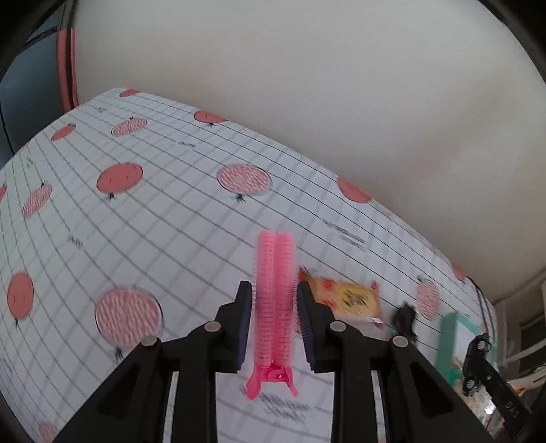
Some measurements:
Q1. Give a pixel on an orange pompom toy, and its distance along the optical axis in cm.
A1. Not in frame

Q2. Can the camera see the pomegranate-print tablecloth right now? Write 1 for yes and 0 for no.
A2. 1

Q3. Locate the pink hair-roller clip with one point.
A3. <275, 307>

